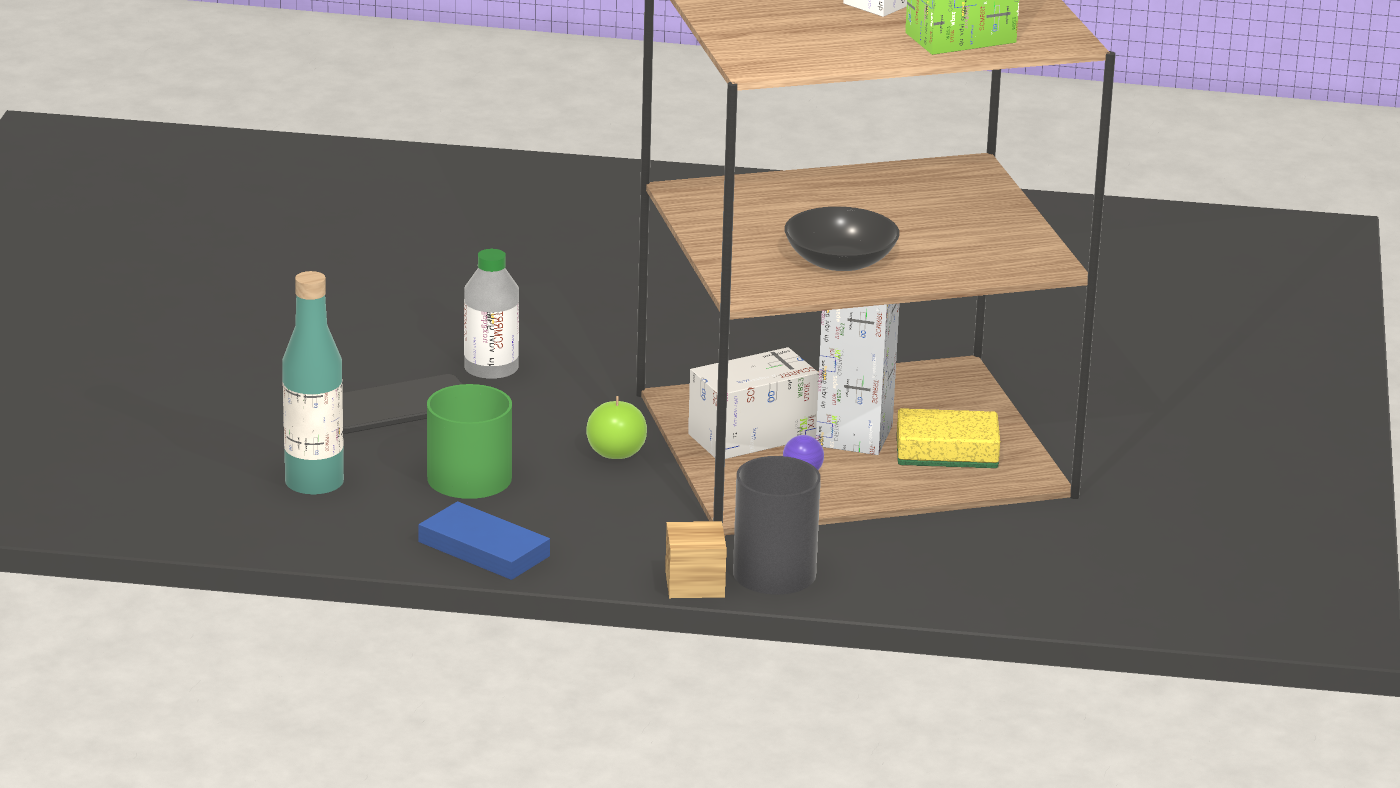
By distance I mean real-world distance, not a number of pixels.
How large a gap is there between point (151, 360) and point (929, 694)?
148.2cm

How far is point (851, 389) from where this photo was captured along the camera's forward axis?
4.10 metres

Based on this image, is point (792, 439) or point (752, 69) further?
point (792, 439)

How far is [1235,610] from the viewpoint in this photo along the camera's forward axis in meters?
3.88

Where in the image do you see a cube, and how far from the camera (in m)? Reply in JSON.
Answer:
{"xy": [695, 559], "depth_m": 3.851}

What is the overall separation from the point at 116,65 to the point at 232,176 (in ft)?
8.47

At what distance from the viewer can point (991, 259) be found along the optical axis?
3.99m

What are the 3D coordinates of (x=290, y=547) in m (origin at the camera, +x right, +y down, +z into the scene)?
(-0.408, 0.153, 3.937)

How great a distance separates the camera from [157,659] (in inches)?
212.59

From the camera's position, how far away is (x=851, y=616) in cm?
384.8

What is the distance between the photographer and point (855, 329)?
4066mm

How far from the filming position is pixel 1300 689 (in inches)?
213.02

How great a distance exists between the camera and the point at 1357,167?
22.871ft

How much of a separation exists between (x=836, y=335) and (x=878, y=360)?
1.98 inches

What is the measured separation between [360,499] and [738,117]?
315.1cm

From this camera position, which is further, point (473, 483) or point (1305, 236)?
point (1305, 236)

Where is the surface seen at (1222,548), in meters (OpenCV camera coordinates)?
(0.527, 0.156, 3.986)

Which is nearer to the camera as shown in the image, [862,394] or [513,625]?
[862,394]

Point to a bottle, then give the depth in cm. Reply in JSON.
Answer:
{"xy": [312, 395], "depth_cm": 398.2}
